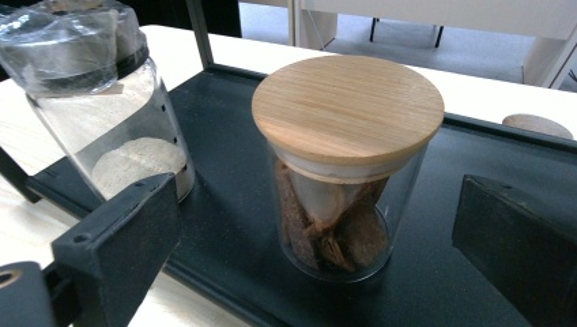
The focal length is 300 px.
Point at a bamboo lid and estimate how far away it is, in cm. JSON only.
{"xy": [347, 109], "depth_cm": 10.0}
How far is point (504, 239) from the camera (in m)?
0.08
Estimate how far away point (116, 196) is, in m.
0.07
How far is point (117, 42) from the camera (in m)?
0.12
